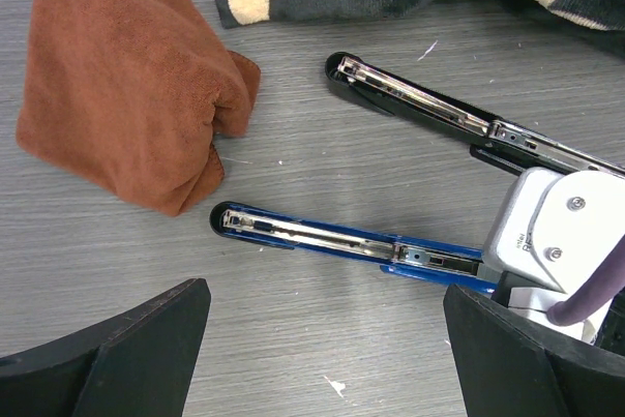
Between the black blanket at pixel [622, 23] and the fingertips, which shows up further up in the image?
The black blanket at pixel [622, 23] is further up in the image.
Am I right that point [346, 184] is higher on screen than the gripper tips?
Yes.
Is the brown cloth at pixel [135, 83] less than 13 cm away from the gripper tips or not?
No.
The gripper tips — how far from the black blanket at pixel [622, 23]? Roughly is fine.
28 cm from the fingertips.
